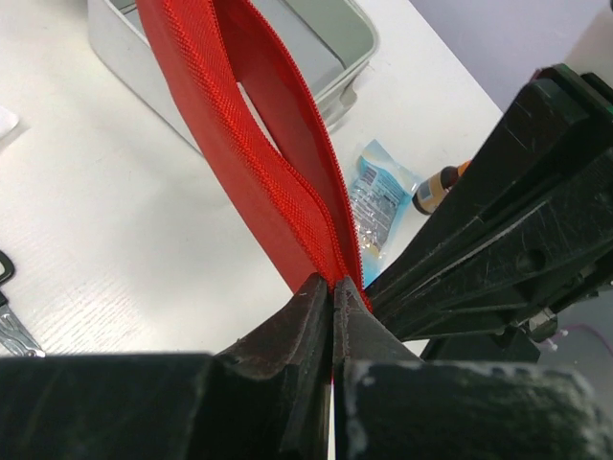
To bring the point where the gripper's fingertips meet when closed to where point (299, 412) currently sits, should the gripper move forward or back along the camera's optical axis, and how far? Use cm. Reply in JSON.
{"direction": "back", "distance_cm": 8.4}

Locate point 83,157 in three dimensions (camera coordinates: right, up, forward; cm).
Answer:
(-20.4, 6.7, 40.4)

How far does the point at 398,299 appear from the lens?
164 millimetres

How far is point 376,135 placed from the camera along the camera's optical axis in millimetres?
560

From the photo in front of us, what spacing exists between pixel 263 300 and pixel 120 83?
0.263 metres

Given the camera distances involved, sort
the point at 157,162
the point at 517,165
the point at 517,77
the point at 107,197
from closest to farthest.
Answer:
the point at 517,165
the point at 107,197
the point at 157,162
the point at 517,77

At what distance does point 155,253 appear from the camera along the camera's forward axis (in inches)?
15.82

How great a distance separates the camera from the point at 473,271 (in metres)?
0.148

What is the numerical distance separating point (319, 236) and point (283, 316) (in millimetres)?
43

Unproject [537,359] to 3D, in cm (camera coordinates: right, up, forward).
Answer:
(32.5, -18.3, 55.0)

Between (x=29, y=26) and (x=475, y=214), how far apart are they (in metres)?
0.464

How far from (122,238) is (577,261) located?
36.7cm

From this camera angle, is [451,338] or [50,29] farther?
[451,338]

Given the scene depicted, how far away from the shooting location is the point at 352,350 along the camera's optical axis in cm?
8.0

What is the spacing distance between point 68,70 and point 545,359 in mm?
675

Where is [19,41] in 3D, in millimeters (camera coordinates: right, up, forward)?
(-266, 176, 414)

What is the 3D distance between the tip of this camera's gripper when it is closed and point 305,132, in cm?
5.7

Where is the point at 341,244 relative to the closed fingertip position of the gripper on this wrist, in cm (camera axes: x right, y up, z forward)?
(0.2, 1.3, -0.3)

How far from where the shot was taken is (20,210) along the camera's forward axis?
370 millimetres

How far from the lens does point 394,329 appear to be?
16.5cm

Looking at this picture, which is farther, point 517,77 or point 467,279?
point 517,77

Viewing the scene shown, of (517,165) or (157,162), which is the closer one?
(517,165)

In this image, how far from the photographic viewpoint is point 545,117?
0.130 m

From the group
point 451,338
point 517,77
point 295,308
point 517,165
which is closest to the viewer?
point 295,308

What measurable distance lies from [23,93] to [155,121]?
11.0 centimetres

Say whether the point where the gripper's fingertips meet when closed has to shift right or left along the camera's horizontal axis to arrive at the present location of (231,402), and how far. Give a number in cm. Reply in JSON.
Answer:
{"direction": "left", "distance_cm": 1.8}

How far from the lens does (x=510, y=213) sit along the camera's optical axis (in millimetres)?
150
